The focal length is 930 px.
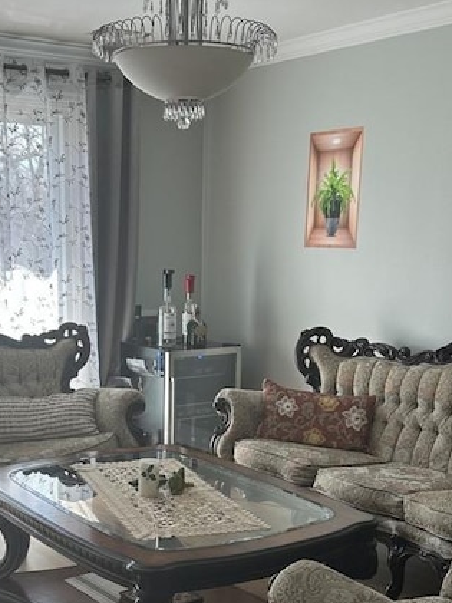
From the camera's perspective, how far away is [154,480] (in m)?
3.52

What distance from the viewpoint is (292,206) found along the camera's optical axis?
6.01m

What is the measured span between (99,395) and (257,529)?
201 centimetres

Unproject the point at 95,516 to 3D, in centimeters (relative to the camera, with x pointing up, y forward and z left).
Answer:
(-78, 332, 48)

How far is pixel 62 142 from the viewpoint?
6.00m

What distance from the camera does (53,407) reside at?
486cm

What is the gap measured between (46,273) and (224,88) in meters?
2.85

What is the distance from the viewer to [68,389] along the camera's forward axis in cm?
523

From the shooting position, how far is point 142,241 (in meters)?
6.44

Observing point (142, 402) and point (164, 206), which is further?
point (164, 206)

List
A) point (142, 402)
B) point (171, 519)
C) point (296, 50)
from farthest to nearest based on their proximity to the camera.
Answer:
point (296, 50) > point (142, 402) > point (171, 519)

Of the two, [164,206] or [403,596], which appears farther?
[164,206]

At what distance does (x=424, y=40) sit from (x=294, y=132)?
106 cm

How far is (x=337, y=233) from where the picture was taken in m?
5.69

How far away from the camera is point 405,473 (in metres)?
4.31

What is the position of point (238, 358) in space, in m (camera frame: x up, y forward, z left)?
(-0.38, 6.22, -0.08)

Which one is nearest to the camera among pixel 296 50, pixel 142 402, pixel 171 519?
pixel 171 519

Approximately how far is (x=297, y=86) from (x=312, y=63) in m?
0.17

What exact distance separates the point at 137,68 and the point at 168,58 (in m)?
0.14

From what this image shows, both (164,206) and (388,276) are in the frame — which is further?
(164,206)

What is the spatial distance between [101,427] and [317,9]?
2.44 metres

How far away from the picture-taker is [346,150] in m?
5.65

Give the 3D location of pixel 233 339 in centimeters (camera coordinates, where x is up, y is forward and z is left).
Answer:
(-27, 652, -5)
